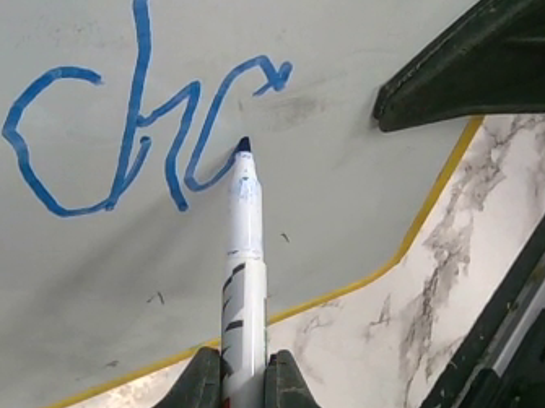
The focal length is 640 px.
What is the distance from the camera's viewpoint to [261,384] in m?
0.125

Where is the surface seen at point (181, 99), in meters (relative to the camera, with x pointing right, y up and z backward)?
(-0.019, 0.022, -0.140)

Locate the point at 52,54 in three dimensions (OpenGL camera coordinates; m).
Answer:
(-0.039, 0.026, -0.116)

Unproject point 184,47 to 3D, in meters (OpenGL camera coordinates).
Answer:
(-0.017, 0.030, -0.130)

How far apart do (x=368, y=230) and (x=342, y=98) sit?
0.080 metres

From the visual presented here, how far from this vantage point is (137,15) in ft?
0.392

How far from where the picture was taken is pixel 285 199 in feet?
0.629

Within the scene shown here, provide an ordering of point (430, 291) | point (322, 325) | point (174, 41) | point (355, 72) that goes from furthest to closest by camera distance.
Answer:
point (430, 291) → point (322, 325) → point (355, 72) → point (174, 41)

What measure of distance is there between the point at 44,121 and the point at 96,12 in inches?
0.98

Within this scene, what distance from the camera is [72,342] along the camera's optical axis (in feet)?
0.638

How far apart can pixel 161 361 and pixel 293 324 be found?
0.394 ft

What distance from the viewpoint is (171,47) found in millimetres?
128

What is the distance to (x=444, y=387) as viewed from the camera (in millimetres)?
406

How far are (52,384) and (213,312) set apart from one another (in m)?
0.060

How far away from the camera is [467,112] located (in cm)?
18.6

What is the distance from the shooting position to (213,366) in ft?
0.419

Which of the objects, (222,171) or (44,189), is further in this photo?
(222,171)

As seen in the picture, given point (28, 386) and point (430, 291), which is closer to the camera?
point (28, 386)

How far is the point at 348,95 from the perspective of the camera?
16.7 cm

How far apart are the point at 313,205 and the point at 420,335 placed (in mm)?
230

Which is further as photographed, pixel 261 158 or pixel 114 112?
pixel 261 158

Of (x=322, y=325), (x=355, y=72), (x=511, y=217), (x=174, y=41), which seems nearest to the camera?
(x=174, y=41)

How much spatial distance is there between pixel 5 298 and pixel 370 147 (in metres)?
0.110
